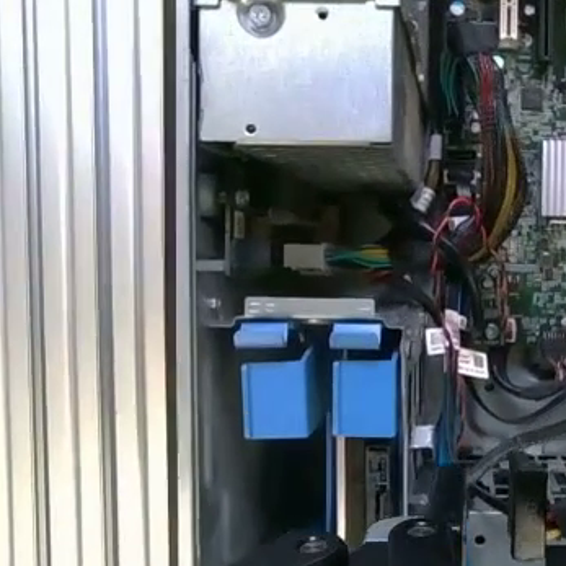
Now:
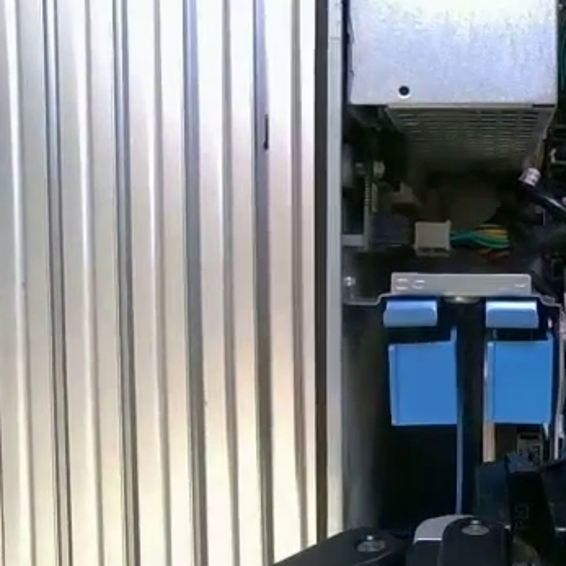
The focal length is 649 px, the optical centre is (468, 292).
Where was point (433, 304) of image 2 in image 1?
[285, 326]
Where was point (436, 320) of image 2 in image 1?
[285, 342]
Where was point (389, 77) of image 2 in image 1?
[236, 116]
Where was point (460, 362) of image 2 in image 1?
[318, 379]
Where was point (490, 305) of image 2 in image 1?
[337, 328]
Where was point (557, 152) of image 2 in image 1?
[448, 173]
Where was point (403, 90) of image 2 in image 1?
[250, 128]
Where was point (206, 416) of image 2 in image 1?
[115, 424]
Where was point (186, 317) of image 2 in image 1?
[96, 328]
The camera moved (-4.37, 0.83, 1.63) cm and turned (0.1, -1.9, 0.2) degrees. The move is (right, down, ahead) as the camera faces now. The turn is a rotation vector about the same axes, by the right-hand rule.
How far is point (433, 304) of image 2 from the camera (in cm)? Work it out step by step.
Match in image 1: (285, 326)
Lens distortion: small
With the camera's turn undone = (285, 326) rotated by (-0.1, 1.9, -0.2) degrees = (308, 327)
Disparity in x = 308 - 433 = -125 px
Pixels from centre = 308 - 468 = -160 px
Depth = (focal length × move right - pixels from centre × move ahead) / disparity = (649 × (-4.37) - (-160) × 1.63) / (-125) = (-2836.13 - (-260.8)) / (-125) = -2575.33 / (-125) = 20.6 cm
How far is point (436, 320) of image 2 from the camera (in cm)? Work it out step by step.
Match in image 1: (285, 342)
Lens distortion: small
With the camera's turn undone = (285, 342) rotated by (-0.1, 1.9, -0.2) degrees = (308, 343)
Disparity in x = 308 - 436 = -128 px
Pixels from centre = 308 - 468 = -160 px
Depth = (focal length × move right - pixels from centre × move ahead) / disparity = (649 × (-4.37) - (-160) × 1.63) / (-128) = (-2836.13 - (-260.8)) / (-128) = -2575.33 / (-128) = 20.1 cm
